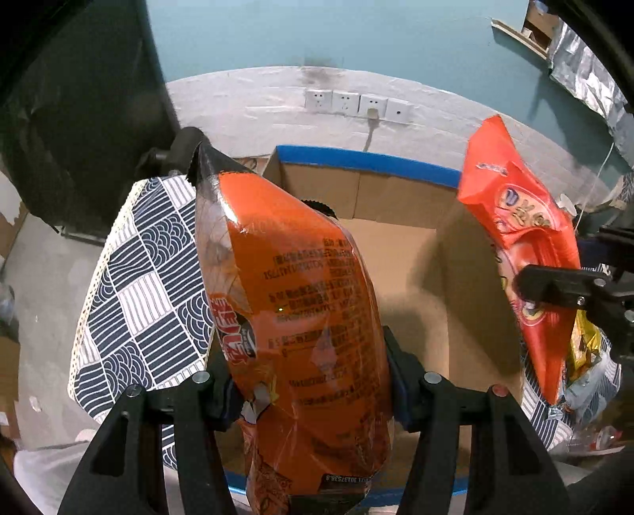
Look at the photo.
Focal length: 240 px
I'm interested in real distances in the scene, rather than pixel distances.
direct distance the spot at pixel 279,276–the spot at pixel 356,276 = 1 inch.
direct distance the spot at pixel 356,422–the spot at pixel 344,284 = 2 inches.
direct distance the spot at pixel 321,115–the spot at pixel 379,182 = 23 inches.
